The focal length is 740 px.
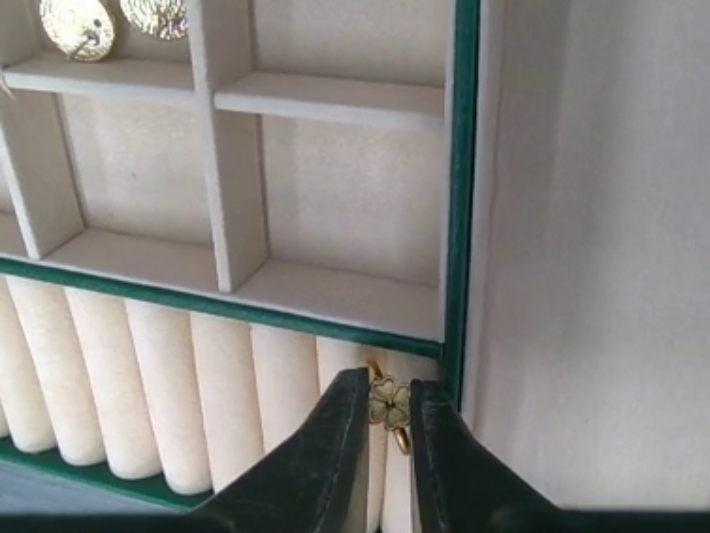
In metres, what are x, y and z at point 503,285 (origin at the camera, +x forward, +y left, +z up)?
(0.150, -0.031, -0.004)

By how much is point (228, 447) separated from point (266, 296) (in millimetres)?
47

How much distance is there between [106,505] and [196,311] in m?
0.123

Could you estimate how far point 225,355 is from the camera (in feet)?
0.549

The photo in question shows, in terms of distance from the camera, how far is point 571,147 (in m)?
0.133

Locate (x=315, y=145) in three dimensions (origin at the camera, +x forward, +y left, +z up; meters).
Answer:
(0.151, 0.008, 0.024)

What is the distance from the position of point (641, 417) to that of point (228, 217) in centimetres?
9.6

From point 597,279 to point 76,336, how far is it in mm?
125

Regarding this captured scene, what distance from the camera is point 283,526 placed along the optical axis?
0.245ft

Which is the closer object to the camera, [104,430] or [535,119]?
[535,119]

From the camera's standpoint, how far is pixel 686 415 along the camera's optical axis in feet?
0.487

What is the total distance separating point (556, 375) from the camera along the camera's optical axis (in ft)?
0.512

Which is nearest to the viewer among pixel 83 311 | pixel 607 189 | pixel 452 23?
pixel 452 23

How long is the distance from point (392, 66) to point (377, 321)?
0.158ft

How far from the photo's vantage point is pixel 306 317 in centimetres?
15.0

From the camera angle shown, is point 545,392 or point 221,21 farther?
point 545,392

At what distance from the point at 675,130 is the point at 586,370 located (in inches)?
2.10

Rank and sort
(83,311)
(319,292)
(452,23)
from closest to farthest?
1. (452,23)
2. (319,292)
3. (83,311)

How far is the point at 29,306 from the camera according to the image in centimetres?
18.4

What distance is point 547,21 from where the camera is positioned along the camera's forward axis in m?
0.125

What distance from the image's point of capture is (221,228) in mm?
149

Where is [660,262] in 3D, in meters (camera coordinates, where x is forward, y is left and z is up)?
(0.136, -0.058, 0.001)

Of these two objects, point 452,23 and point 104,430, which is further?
point 104,430
